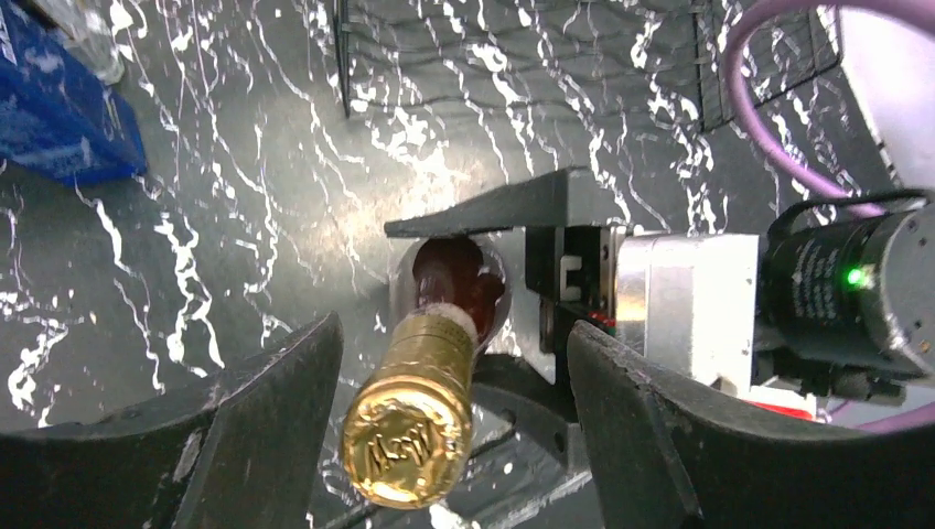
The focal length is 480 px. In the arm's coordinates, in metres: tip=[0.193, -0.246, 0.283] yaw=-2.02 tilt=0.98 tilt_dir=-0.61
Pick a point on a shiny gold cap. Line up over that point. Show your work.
Shiny gold cap: at (407, 423)
Where the gripper would land: (451, 325)
Gap right in the image ≈ -0.018 m
Gap up in the image ≈ -0.020 m
Image right, in the arm's axes = (cos(yaw), sin(yaw)) = (cos(-2.02), sin(-2.02)) = (-0.434, -0.901)
Image up, in the arm's axes = (-sin(yaw), cos(yaw)) = (0.901, -0.434)
Move = gap right × image right + gap up × image up = -0.018 × (-0.434, -0.901) + (-0.020) × (0.901, -0.434) = (-0.010, 0.025) m
New position = tip + move = (0.193, -0.246) + (-0.010, 0.025) = (0.183, -0.221) m
Distance to move = √((-0.010)² + 0.025²) = 0.027 m
Lined up already (within 0.02 m)? 0.027 ≥ 0.02, so no
